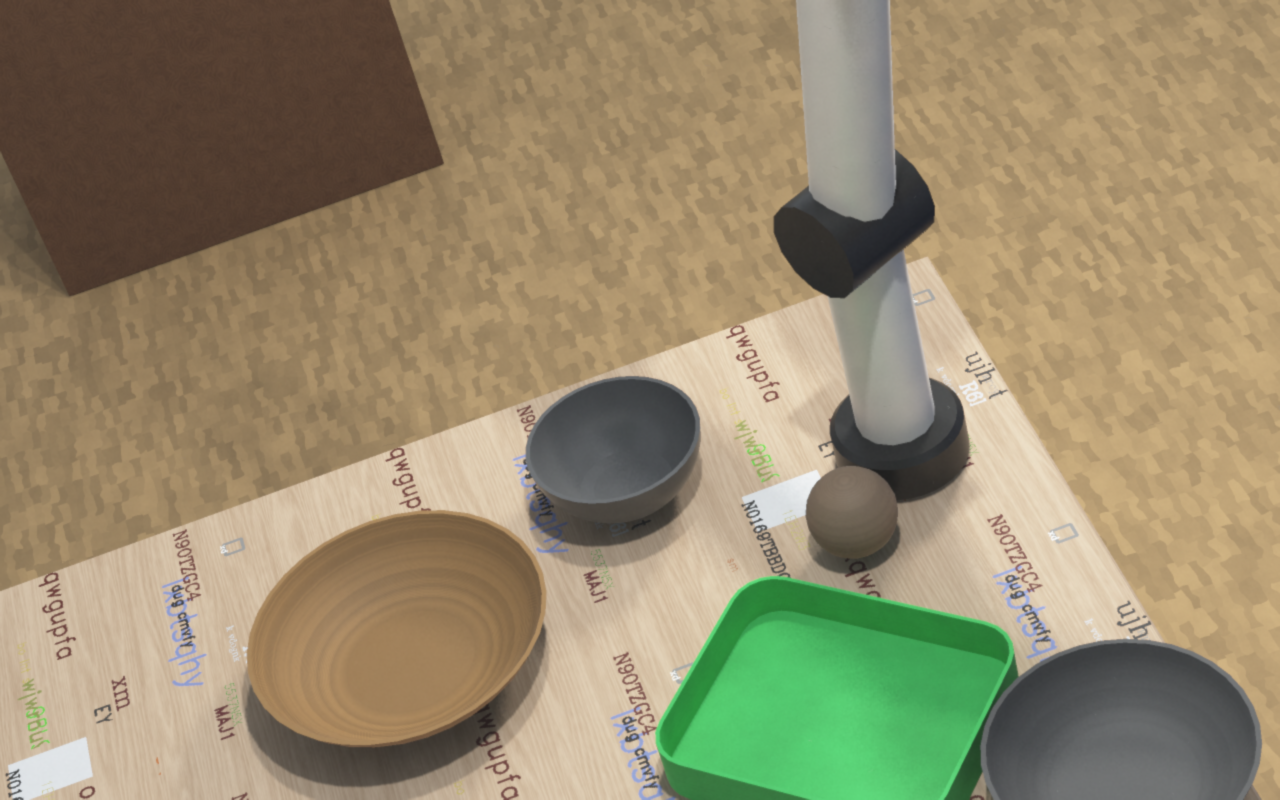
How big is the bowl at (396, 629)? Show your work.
Real size ~ 19.1 cm
Edges: (253, 688), (541, 570)
Size in pixels = sqrt((541 - 253)**2 + (688 - 570)**2) = 311 px
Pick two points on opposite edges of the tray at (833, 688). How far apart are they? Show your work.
Real size ~ 19.3 cm
Edges: (678, 688), (1006, 688)
Size in pixels = 1006 - 678 = 328 px
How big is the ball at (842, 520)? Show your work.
Real size ~ 5.5 cm
Edges: (819, 544), (883, 480)
Size in pixels = sqrt((883 - 819)**2 + (544 - 480)**2) = 91 px
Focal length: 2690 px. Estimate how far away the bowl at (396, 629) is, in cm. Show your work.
Distance from the camera = focal length * real size / size in pixels = 2690 * 19.1 / 311 = 165.2 cm
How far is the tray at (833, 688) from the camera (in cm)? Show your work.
Distance from the camera = focal length * real size / size in pixels = 2690 * 19.3 / 328 = 158.3 cm
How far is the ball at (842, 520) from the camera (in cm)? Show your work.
Distance from the camera = focal length * real size / size in pixels = 2690 * 5.5 / 91 = 162.6 cm
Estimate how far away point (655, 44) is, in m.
3.520
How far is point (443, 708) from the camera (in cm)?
164.5
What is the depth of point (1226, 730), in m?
1.491
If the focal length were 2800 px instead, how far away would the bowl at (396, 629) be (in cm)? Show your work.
Distance from the camera = focal length * real size / size in pixels = 2800 * 19.1 / 311 = 172.0 cm
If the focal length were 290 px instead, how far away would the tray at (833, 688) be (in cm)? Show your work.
Distance from the camera = focal length * real size / size in pixels = 290 * 19.3 / 328 = 17.1 cm
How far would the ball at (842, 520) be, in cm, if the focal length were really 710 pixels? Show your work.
Distance from the camera = focal length * real size / size in pixels = 710 * 5.5 / 91 = 42.9 cm
